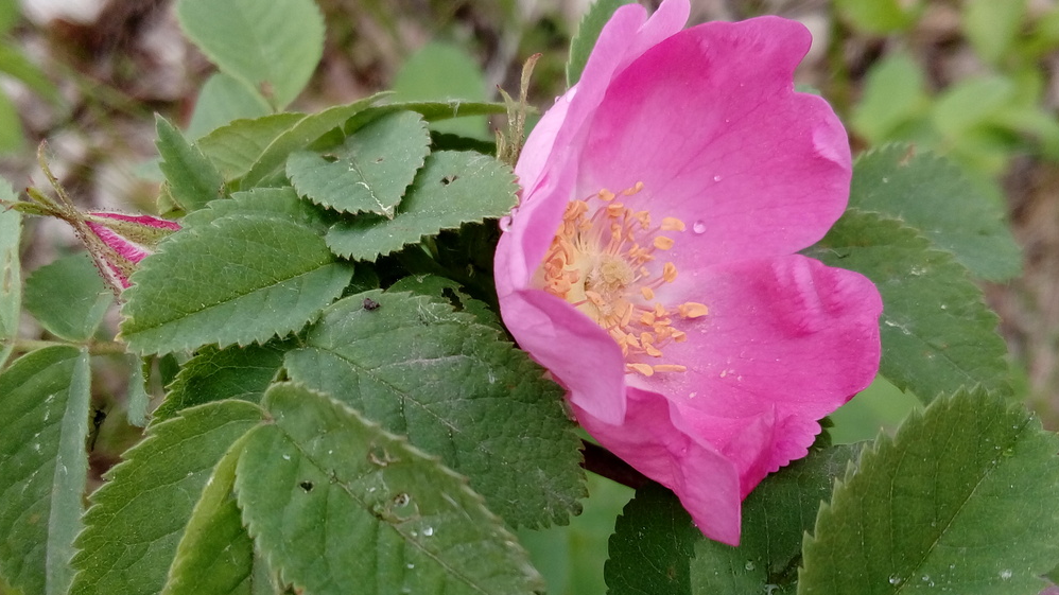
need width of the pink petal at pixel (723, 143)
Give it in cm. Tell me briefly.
I'd estimate 2.2 centimetres.
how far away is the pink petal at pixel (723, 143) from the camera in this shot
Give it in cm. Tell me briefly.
That's 9.8 centimetres.
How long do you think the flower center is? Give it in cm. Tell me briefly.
1.8 centimetres.
